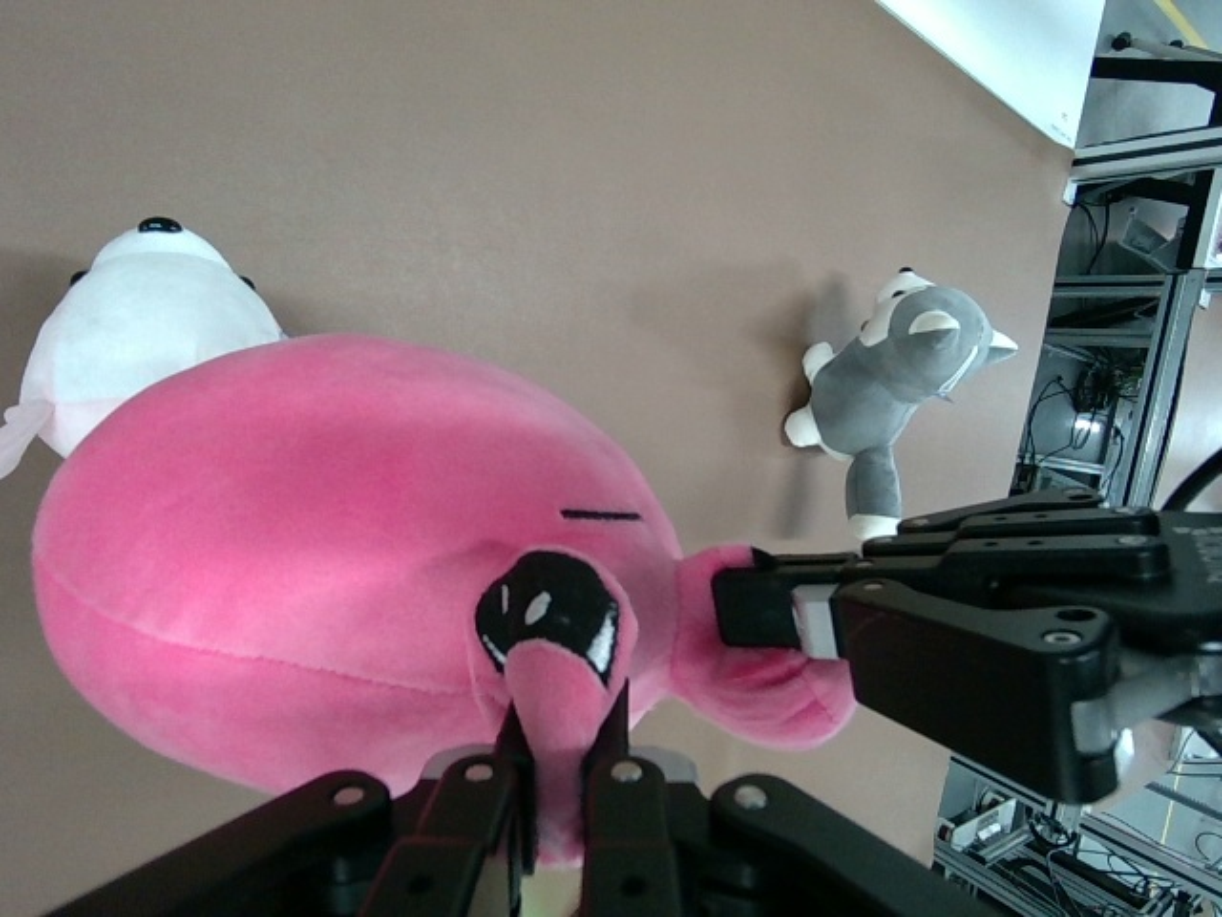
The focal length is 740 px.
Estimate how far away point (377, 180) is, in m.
0.488
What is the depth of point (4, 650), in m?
0.409
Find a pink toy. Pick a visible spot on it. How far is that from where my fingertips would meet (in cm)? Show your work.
Where the fingertips would meet: pixel (570, 746), depth ≈ 16.4 cm
Pink toy: pixel (329, 549), depth ≈ 16.8 cm
Forward = object depth - fingertip depth = 16.8 - 16.4 = 0.4 cm
Right of the fingertips ≈ -5.5 cm
Down from the fingertips ≈ -4.3 cm
Total distance = √(forward² + right² + down²) = √(0.4² + (-5.5)² + (-4.3)²) = 7.0 cm
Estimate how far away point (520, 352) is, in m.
0.576
